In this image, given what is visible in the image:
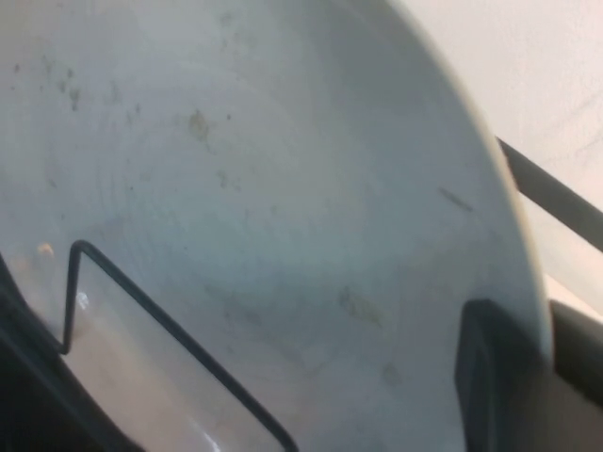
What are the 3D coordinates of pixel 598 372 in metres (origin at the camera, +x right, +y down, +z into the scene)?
(0.046, 0.021, 0.087)

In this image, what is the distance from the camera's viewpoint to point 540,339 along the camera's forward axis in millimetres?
94

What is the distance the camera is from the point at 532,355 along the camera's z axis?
0.292 feet

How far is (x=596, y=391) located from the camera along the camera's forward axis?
3.31 inches

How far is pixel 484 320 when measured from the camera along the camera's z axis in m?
0.106

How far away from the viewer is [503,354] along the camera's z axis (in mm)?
91

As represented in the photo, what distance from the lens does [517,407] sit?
75 mm

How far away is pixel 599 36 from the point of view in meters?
0.301

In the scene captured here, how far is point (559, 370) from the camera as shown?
8.7 centimetres

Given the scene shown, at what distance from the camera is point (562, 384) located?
80mm
